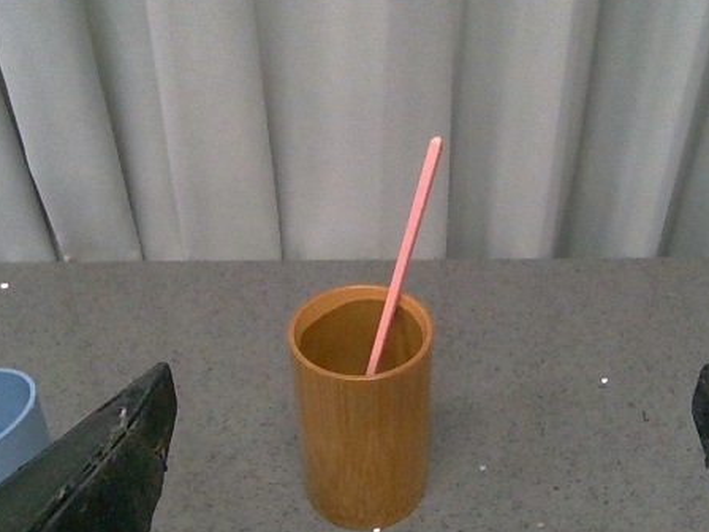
Seen from the camera, the spot at 8,34 lies at a depth of 50.5 centimeters.
In this photo, of the spot at 168,501 and the spot at 443,279, the more distant one is the spot at 443,279.
In this image, the depth of the spot at 515,336 is roughly 53.9 centimeters.
Between the spot at 8,34 and the spot at 591,192, the distance is 56.1 centimeters.
